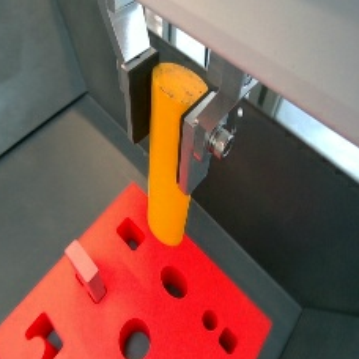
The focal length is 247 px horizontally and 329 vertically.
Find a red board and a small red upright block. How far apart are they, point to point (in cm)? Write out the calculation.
Red board: pixel (107, 337), depth ≈ 27.6 cm
Small red upright block: pixel (88, 271), depth ≈ 25.5 cm
Offset across the image ≈ 6.3 cm
Depth offset = 27.6 - 25.5 = 2.1 cm
Straight-line distance = sqrt(offset across the image^2 + depth offset^2) = sqrt(6.3^2 + 2.1^2) = 6.6 cm
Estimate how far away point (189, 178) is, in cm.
13.8
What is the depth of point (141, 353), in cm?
31.1
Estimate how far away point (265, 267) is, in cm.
35.9
